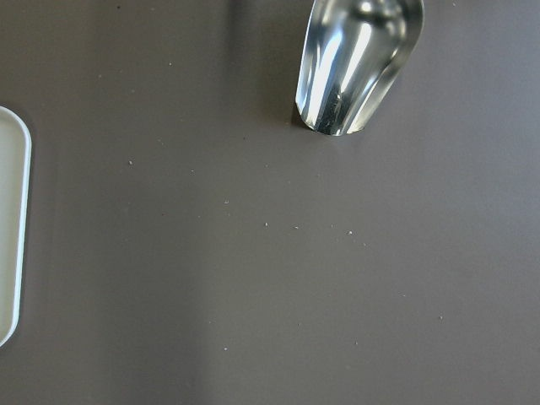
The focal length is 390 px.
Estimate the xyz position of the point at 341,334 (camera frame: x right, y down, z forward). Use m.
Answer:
(0.067, 0.127, 0.371)

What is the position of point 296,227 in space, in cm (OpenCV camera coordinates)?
(2.4, 2.5, 36.9)

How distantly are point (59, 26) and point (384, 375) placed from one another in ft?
1.463

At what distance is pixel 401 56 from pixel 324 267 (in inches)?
8.07

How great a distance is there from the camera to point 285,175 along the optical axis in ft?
1.211

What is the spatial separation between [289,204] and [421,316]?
167mm

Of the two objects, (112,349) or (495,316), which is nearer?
(112,349)

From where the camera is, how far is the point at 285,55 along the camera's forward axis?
1.215 feet

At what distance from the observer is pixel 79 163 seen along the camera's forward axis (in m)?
0.357

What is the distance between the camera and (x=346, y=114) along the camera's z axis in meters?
0.355

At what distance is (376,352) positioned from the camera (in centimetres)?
37.3

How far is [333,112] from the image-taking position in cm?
35.5

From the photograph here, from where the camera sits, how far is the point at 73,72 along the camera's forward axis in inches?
14.07

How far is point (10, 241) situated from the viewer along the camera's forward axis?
0.351m

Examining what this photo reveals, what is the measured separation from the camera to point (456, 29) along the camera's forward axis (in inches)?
14.98

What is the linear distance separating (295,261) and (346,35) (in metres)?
0.210

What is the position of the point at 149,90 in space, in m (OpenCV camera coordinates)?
(-0.112, -0.103, 0.362)

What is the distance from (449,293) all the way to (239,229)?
0.697ft

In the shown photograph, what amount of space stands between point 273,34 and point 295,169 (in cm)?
13.0
